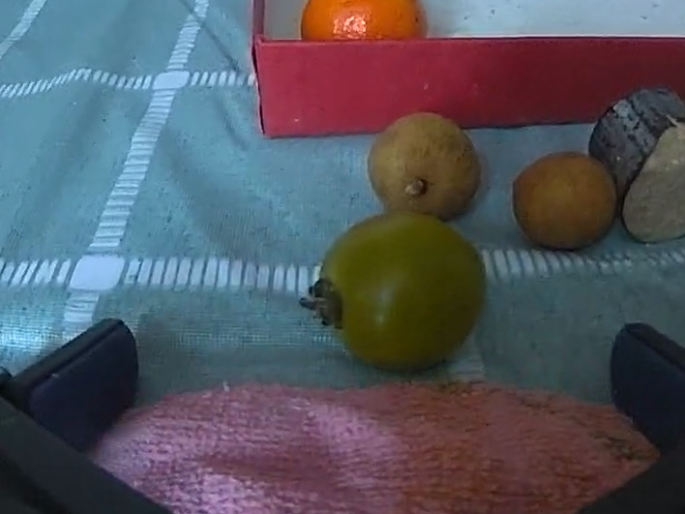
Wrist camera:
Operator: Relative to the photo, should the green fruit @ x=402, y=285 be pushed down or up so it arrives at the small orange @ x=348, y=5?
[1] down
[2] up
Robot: 2
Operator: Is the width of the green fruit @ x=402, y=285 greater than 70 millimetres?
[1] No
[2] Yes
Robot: 1
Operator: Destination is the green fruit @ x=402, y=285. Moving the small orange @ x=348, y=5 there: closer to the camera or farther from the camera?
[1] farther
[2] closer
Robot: 2
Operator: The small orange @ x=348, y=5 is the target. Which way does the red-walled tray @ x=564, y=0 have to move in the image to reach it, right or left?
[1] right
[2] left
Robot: 2
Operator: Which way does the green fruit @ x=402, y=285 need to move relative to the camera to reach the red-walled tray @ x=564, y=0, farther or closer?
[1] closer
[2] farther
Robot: 2
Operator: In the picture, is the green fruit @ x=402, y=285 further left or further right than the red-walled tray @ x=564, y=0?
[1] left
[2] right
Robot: 1
